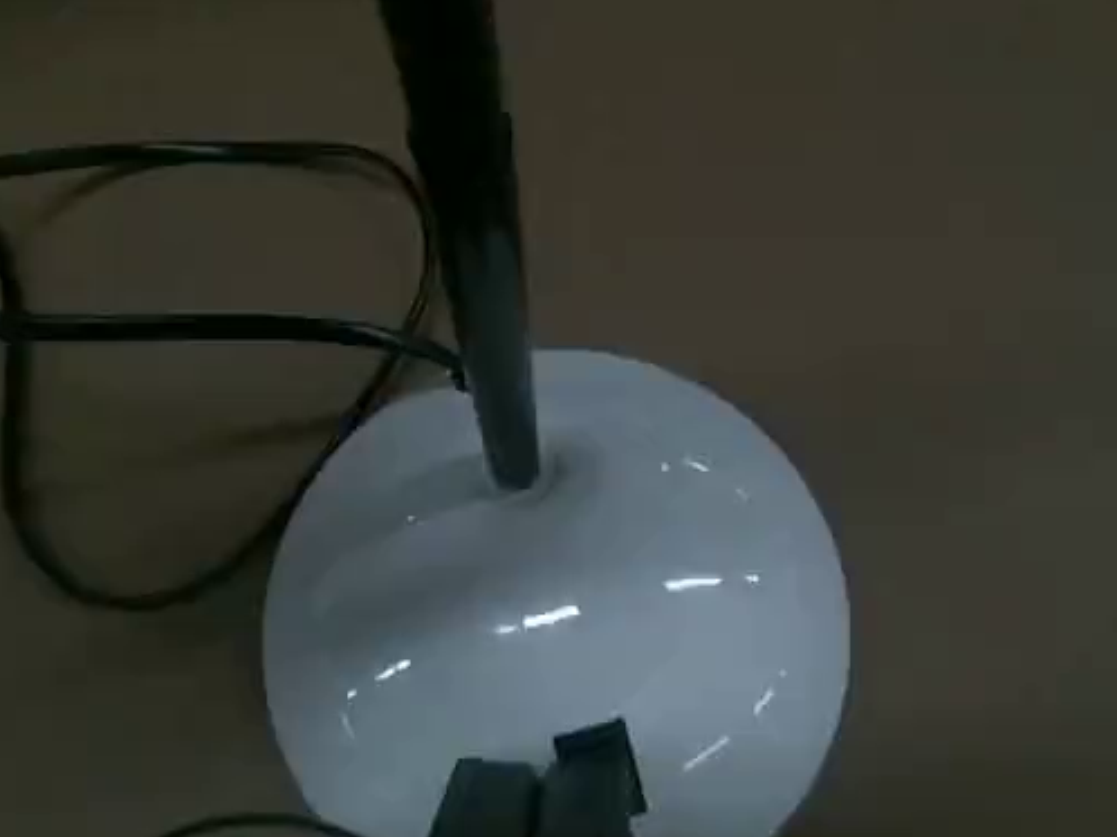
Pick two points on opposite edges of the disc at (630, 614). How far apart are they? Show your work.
Actual size ≈ 13.8 cm
Edge pixels: (269, 588), (846, 631)
Size in pixels = √((846 − 269)² + (631 − 588)²) = 579 px
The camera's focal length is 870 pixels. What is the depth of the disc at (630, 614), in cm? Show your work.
Depth = focal length × actual size ÷ size in pixels = 870 × 13.8 ÷ 579 = 20.7 cm
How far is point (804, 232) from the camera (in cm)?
24.5
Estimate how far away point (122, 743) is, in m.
0.206
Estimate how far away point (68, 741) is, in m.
0.206
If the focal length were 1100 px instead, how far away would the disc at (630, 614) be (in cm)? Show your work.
Depth = focal length × actual size ÷ size in pixels = 1100 × 13.8 ÷ 579 = 26.2 cm
